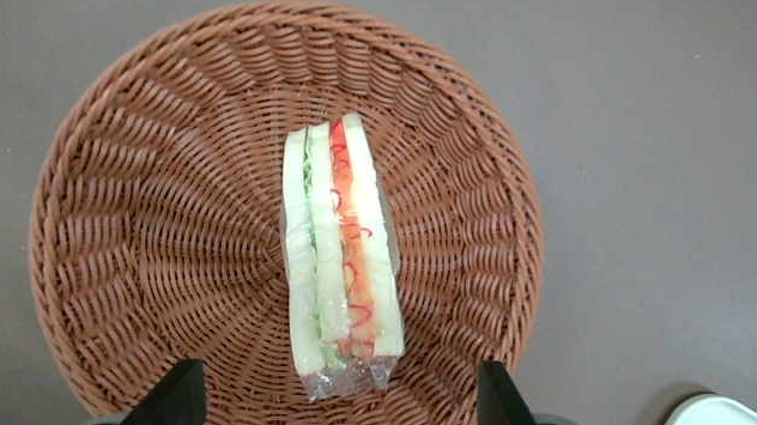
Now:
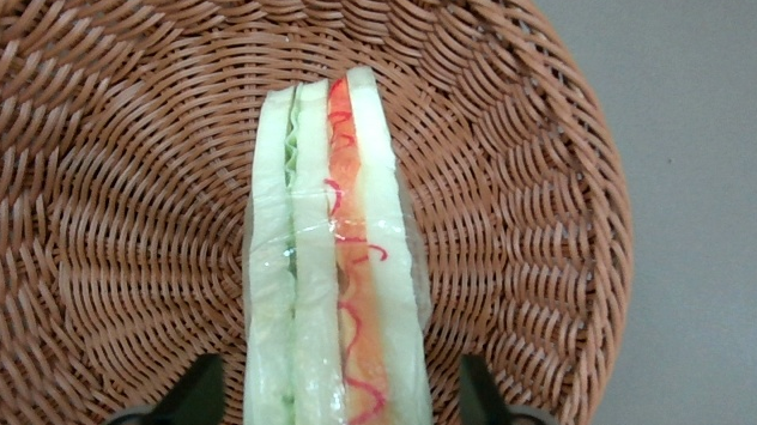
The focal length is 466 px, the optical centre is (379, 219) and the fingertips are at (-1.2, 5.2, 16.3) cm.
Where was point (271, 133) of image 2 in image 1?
[293, 160]
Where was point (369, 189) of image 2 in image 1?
[359, 194]
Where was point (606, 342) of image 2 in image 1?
[529, 295]
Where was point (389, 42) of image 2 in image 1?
[371, 94]
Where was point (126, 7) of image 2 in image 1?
[191, 80]
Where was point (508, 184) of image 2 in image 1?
[460, 189]
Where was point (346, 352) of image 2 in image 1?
[348, 289]
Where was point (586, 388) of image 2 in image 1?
[517, 328]
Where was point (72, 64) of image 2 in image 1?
[153, 119]
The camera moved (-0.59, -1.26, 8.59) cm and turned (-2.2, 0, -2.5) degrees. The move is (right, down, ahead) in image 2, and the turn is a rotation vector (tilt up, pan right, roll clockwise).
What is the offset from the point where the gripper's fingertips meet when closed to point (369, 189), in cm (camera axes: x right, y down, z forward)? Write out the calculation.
Match in image 1: (359, 194)
Lens distortion: small
Without the rotation = (359, 194) rotated by (2.2, 0, 2.5) degrees = (360, 175)
Shift in y = 175 - 189 = -14 px
Pixels from centre = 175 - 219 = -44 px
Depth = (focal length · move down - pixels from centre · move ahead) / shift = (466 · (-1.26) - (-44) · 8.59) / (-14) = (-587.16 - (-377.96)) / (-14) = -209.2 / (-14) = 14.9 cm
Right of the camera = (x - centre x) · depth / focal length = (369 - 379) · 14.9 / 466 = -0.3 cm
Down from the camera = (y - centre y) · depth / focal length = (189 - 219) · 14.9 / 466 = -1.0 cm
From the fingertips = (right, down, depth) - fingertips = (-0.3, -1.0, 14.9) - (-1.2, 5.2, 16.3) = (0.9, -6.2, -1.4) cm
If I closed now, would that point be between the fingertips? no
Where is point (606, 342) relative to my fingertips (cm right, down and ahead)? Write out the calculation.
Match in image 1: (529, 295)
Lens distortion: small
Without the rotation = (529, 295) rotated by (2.2, 0, 2.5) degrees = (525, 283)
Shift in x = 525 - 606 = -81 px
Pixels from centre = 525 - 379 = 146 px
Depth = (focal length · move right - pixels from centre · move ahead) / shift = (466 · (-0.59) - 146 · 8.59) / (-81) = (-274.94 - 1254.14) / (-81) = -1529.08 / (-81) = 18.9 cm
Right of the camera = (x - centre x) · depth / focal length = (606 - 379) · 18.9 / 466 = 9.2 cm
Down from the camera = (y - centre y) · depth / focal length = (342 - 219) · 18.9 / 466 = 5.0 cm
From the fingertips = (right, down, depth) - fingertips = (9.2, 5.0, 18.9) - (-1.2, 5.2, 16.3) = (10.4, -0.2, 2.6) cm
If I closed now, would that point be between the fingertips? no
